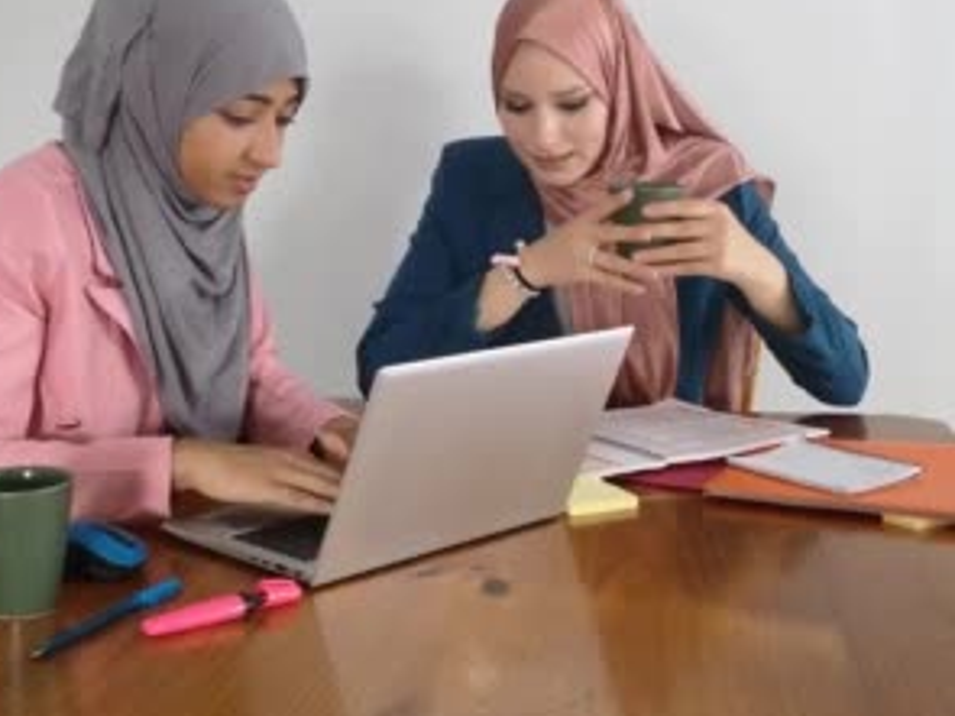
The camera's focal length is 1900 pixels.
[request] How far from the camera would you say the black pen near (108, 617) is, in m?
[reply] 1.375 meters
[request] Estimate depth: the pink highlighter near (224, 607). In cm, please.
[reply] 138.2 centimeters
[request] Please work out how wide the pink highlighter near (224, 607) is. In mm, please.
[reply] 20 millimeters
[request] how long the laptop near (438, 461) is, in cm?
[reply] 36.6 centimeters
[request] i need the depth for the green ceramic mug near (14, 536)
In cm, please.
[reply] 137.5 centimeters
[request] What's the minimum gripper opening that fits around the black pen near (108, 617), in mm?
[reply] 14 millimeters
